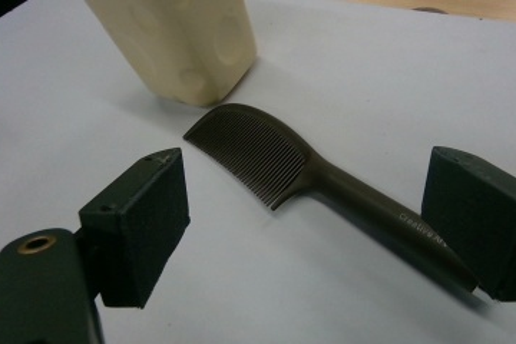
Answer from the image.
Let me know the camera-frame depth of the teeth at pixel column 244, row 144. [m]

0.218

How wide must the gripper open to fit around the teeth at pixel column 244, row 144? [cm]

4.1

